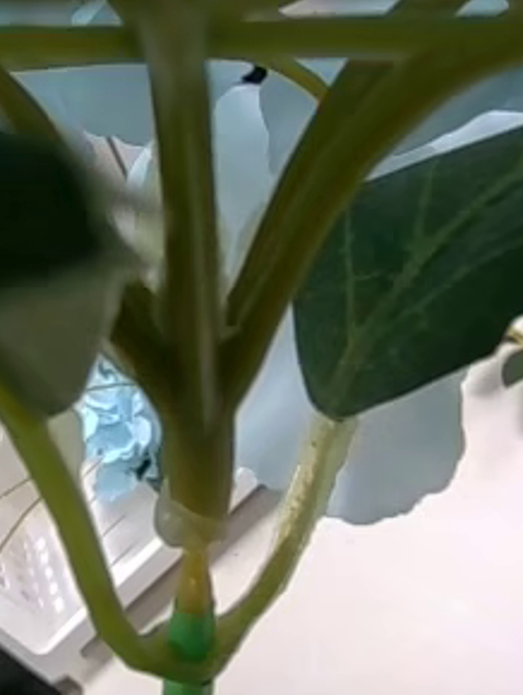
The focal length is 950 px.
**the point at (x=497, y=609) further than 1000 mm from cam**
Nope.

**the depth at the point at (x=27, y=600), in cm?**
78 cm.

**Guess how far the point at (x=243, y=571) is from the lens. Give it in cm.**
69 cm.

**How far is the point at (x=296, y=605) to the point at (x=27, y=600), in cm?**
27 cm.

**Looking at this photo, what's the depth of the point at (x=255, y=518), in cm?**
73 cm.

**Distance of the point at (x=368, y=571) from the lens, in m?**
0.63 m.

